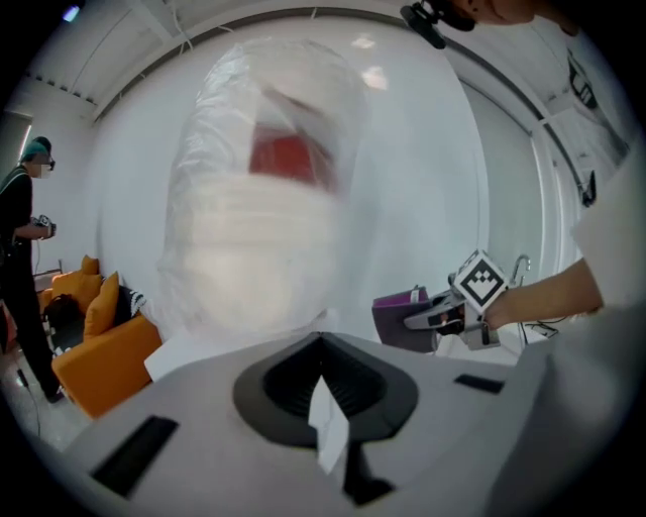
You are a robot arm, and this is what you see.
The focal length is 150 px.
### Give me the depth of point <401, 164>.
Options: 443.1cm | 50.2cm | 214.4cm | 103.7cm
50.2cm

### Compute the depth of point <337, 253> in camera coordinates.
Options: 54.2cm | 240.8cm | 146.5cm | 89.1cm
54.2cm

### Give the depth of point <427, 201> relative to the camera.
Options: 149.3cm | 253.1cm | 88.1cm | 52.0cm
52.0cm

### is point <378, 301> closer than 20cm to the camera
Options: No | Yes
No

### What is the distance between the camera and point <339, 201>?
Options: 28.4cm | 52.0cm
52.0cm

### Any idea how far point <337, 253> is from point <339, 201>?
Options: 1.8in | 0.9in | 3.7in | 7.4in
7.4in

